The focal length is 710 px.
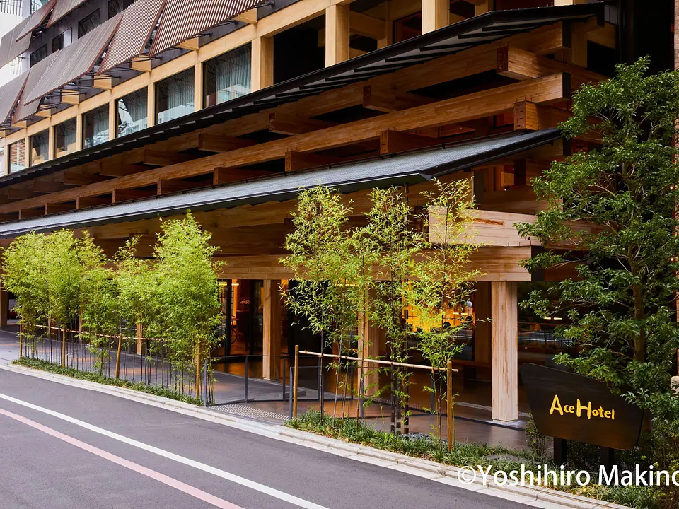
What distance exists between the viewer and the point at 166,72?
28.0 m

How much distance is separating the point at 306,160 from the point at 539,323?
8.47 m

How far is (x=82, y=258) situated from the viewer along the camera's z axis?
21.3 meters

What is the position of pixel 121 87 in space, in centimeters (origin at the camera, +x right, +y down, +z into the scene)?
(-965, -740, 3113)

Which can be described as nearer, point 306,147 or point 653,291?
point 653,291

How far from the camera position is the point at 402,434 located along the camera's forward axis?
11383 millimetres

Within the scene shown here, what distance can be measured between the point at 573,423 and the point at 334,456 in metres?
3.64

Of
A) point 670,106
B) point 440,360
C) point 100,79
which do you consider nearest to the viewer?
point 670,106

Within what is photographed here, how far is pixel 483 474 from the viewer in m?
9.17

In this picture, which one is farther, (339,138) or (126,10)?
(126,10)

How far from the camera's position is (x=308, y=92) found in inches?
703

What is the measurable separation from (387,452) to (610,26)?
10854 mm

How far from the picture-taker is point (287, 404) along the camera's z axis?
50.9 feet

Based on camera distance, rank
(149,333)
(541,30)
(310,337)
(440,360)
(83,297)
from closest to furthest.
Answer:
(440,360), (541,30), (149,333), (83,297), (310,337)

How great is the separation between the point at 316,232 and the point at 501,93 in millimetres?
5311

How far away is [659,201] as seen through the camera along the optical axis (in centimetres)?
859

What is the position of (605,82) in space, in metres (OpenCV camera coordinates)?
(3.43, -2.22, 9.15)

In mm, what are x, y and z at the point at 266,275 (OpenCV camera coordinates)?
(-2001, 570, 19302)

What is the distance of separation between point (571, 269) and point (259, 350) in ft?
43.4

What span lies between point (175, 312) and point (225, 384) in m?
4.19

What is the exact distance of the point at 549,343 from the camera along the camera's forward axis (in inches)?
838

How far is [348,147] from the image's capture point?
22.8m

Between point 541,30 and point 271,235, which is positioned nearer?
point 541,30
